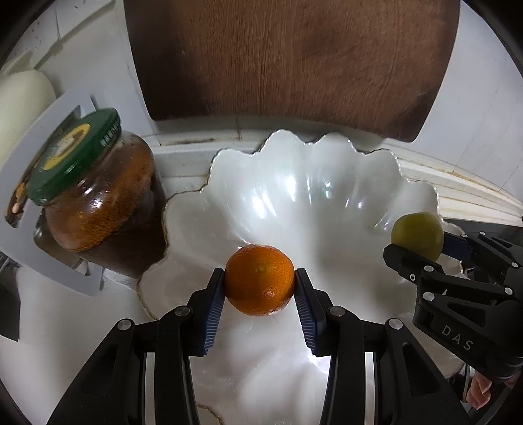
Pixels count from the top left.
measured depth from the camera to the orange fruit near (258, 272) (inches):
4.0
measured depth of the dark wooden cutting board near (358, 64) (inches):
4.0
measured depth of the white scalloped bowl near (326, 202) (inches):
8.2
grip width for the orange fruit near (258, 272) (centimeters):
3.8
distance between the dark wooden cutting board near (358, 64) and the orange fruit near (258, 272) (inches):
6.4
